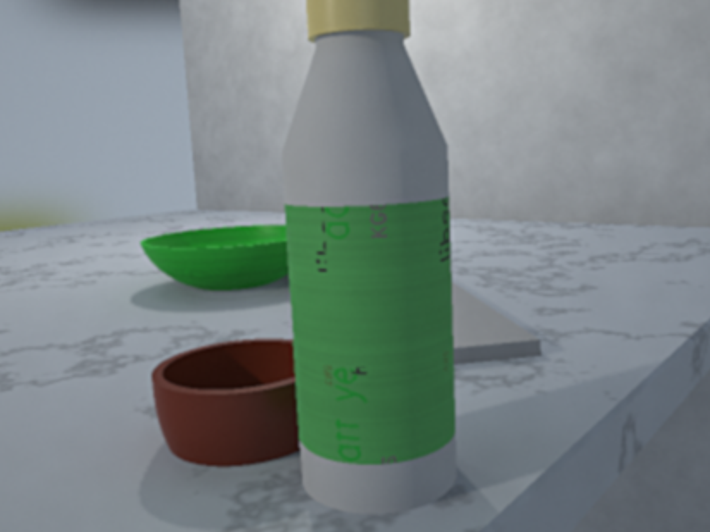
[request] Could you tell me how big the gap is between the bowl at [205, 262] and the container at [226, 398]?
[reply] 8 inches
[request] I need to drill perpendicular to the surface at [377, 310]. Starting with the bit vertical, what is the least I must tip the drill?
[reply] 90 deg
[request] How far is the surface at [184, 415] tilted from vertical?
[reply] 3 deg
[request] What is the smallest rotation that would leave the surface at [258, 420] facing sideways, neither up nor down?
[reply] 4 deg
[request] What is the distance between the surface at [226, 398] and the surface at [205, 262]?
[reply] 11 inches
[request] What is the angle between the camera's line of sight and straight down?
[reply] 80 deg
